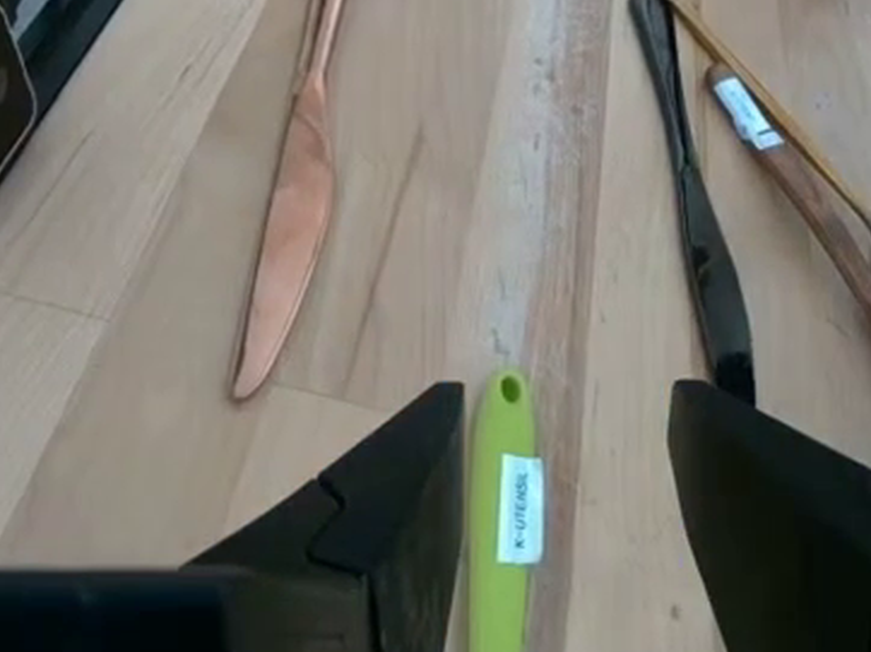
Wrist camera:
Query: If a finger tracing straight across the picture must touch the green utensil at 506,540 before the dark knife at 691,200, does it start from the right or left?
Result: left
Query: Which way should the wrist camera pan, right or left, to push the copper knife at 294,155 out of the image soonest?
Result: right
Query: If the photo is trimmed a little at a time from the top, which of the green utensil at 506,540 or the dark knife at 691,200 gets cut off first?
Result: the dark knife
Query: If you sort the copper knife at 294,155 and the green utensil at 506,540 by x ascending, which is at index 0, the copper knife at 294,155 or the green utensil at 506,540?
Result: the copper knife
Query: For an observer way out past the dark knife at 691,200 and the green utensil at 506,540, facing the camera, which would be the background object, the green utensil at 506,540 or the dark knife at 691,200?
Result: the green utensil
